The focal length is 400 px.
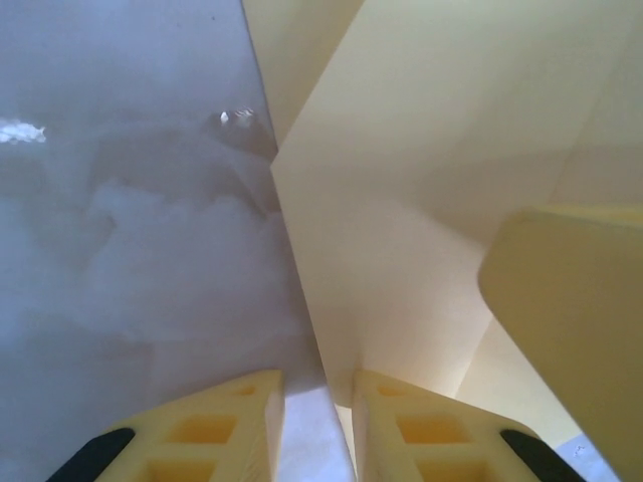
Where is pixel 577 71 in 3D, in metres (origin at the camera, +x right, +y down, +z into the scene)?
(0.065, -0.043, 0.097)

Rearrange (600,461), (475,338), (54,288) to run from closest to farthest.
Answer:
1. (54,288)
2. (475,338)
3. (600,461)

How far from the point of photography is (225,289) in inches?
3.16

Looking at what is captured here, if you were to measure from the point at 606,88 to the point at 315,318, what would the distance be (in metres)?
0.097

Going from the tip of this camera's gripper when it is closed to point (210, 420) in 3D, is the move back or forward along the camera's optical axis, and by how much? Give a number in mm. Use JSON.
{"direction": "back", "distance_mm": 24}

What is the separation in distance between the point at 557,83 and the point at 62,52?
0.104 m

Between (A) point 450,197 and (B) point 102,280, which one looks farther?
(A) point 450,197

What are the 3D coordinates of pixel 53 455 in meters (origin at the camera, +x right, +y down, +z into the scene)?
(-0.052, 0.042, 0.078)

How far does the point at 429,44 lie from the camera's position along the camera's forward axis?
79 mm

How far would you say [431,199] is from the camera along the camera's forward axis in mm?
93

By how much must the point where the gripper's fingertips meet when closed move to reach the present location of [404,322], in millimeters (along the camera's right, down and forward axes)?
(22, -14, 8)

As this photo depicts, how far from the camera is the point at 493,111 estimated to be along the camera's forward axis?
0.092 m

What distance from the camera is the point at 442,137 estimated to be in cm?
8.9

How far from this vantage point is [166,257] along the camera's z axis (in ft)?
0.242

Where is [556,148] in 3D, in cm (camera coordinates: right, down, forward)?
(6.4, -2.5, 10.3)

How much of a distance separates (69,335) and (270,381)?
1.53 inches

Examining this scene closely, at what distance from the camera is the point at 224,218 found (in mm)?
75

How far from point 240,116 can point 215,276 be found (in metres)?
0.031

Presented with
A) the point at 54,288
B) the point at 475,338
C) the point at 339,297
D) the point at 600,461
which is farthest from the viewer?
the point at 600,461

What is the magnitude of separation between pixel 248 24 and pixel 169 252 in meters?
0.042

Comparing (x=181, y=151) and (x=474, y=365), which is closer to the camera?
(x=181, y=151)

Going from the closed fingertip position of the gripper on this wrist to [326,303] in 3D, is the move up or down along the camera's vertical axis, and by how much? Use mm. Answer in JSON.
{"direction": "up", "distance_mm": 21}

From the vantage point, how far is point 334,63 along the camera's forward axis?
2.89 inches

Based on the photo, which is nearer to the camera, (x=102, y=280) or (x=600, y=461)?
(x=102, y=280)

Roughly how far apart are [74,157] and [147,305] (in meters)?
0.029

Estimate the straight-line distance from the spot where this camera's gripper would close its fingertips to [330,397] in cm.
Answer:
0.9

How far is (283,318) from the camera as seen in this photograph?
8.8cm
